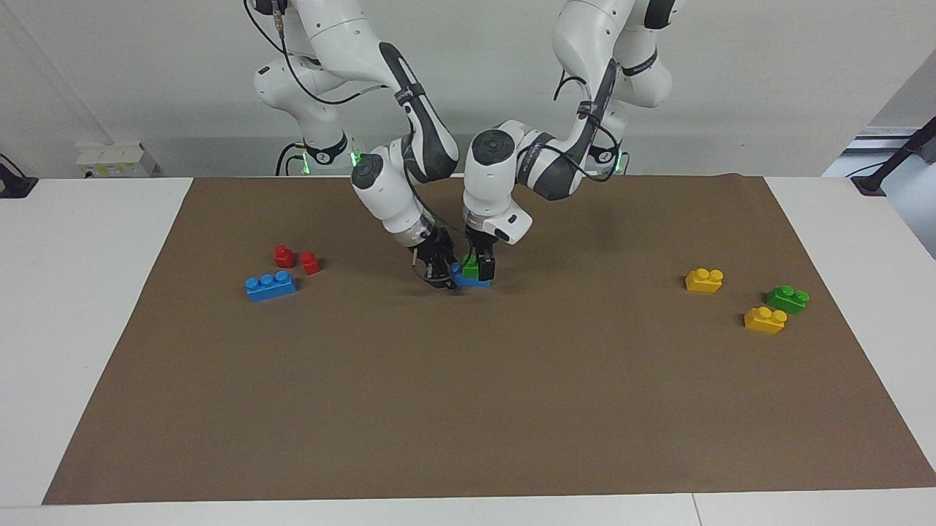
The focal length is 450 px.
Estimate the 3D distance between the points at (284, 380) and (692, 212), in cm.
105.8
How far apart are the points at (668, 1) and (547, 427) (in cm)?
81.0
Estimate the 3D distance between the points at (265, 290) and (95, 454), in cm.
40.4
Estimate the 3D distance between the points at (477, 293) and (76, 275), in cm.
91.8
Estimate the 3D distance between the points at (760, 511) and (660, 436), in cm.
19.1
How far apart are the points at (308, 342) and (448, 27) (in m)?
1.176
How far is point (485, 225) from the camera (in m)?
0.818
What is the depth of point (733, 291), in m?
1.038
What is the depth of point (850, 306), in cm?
102.7
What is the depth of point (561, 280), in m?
1.049
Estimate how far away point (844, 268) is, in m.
1.093
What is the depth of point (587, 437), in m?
0.844
